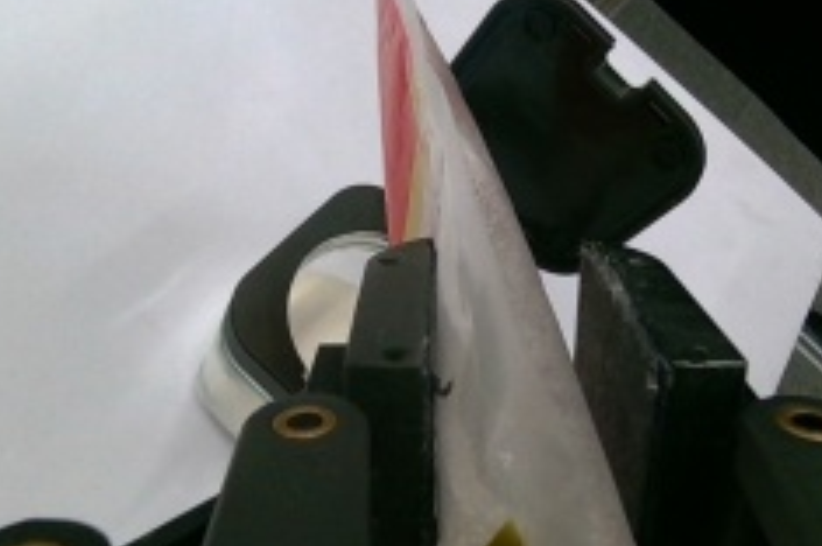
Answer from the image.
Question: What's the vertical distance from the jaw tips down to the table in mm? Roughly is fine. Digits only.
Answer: 188

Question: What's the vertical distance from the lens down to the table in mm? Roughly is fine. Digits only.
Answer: 283

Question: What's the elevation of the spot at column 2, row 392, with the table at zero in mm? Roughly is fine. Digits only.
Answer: 0

